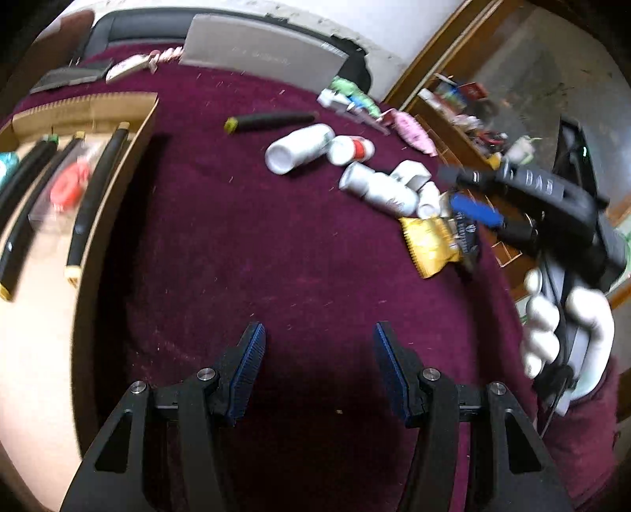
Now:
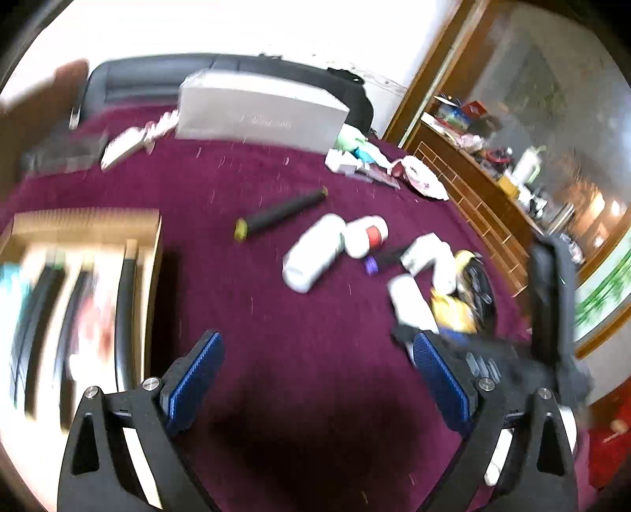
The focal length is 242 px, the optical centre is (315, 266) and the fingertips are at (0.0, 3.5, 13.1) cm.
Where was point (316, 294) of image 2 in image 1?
[295, 181]
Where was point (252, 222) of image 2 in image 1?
[243, 120]
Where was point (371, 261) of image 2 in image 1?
[353, 166]
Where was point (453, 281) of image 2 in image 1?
[437, 207]
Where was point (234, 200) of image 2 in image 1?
[227, 108]
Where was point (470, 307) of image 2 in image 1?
[453, 236]
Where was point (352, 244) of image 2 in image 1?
[336, 151]
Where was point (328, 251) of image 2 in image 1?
[314, 141]
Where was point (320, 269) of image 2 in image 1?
[303, 155]
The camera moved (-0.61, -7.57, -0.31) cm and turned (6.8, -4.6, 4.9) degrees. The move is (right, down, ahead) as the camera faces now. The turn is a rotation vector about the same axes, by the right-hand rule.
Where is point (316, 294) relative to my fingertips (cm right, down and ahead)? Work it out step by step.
Same point in image 1: (295, 181)
Lens distortion: small
Corrected for the turn = (295, 181) rotated by (-6.8, 4.6, -4.9) degrees = (309, 213)
Parallax in y = 213 − 294 = -81 px
Pixels from centre = 213 − 266 = -53 px
Depth = (focal length × move down − pixels from centre × move ahead) / parallax = (242 × (-7.57) − (-53) × (-0.31)) / (-81) = (-1831.94 − 16.43) / (-81) = -1848.37 / (-81) = 22.8 cm
Right of the camera = (x − centre x) × depth / focal length = (316 − 315) × 22.8 / 242 = 0.1 cm
Down from the camera = (y − centre y) × depth / focal length = (294 − 266) × 22.8 / 242 = 2.6 cm
Offset = (right, down, depth) − fingertips = (0.1, 2.6, 22.8) − (0.0, 3.5, 13.1) = (0.1, -0.9, 9.7) cm
Would closing now pinch that exact spot? no
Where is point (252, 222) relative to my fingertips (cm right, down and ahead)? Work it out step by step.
Same point in image 1: (243, 120)
Lens distortion: too large to triangulate
Depth ≈ 23.1 cm
Right of the camera ≈ -6.2 cm
Down from the camera ≈ -4.4 cm
Offset = (right, down, depth) − fingertips = (-6.2, -4.4, 23.1) − (0.0, 3.5, 13.1) = (-6.2, -7.9, 10.0) cm
Would closing now pinch that exact spot? no
